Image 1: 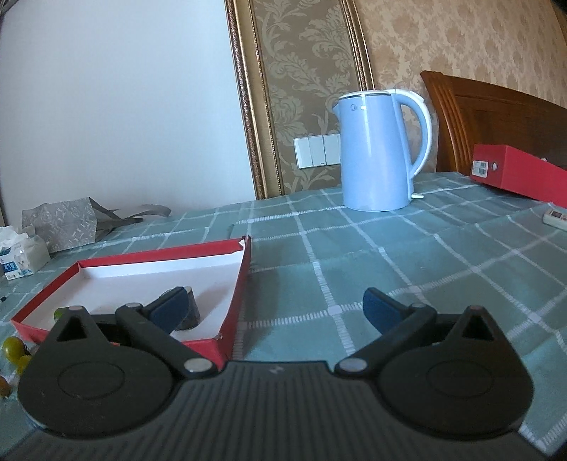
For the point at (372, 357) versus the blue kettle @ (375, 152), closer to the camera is the point at (372, 357).
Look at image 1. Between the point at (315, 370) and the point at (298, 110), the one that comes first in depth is the point at (315, 370).
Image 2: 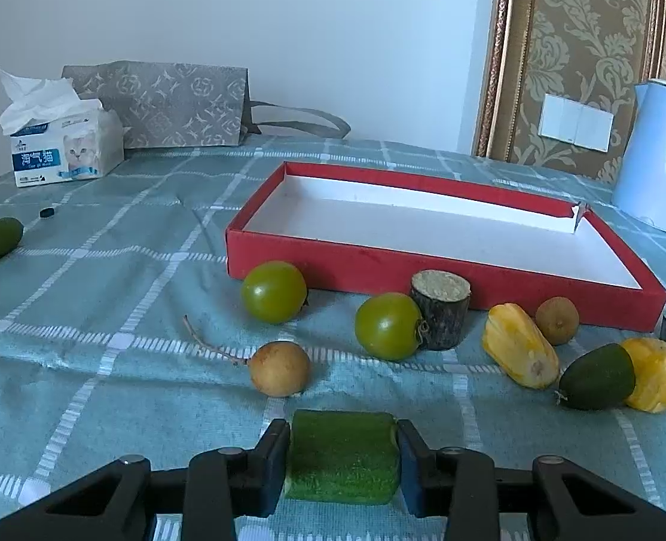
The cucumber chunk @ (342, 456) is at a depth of 13.1 centimeters.
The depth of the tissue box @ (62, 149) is 46.0 centimeters.
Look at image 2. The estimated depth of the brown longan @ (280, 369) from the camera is 19.0 centimeters.
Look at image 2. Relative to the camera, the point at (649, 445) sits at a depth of 17.5 centimeters.
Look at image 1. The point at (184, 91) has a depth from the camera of 74.1 centimeters.
